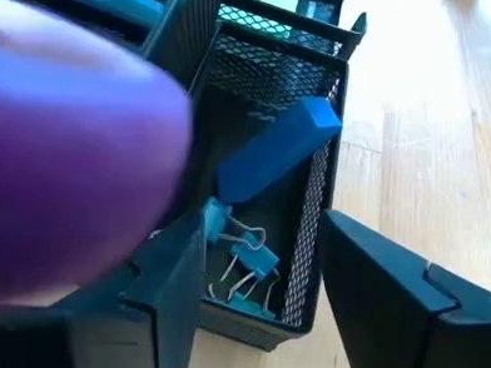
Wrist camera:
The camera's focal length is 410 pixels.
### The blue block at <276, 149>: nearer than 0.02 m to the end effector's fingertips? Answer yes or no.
no

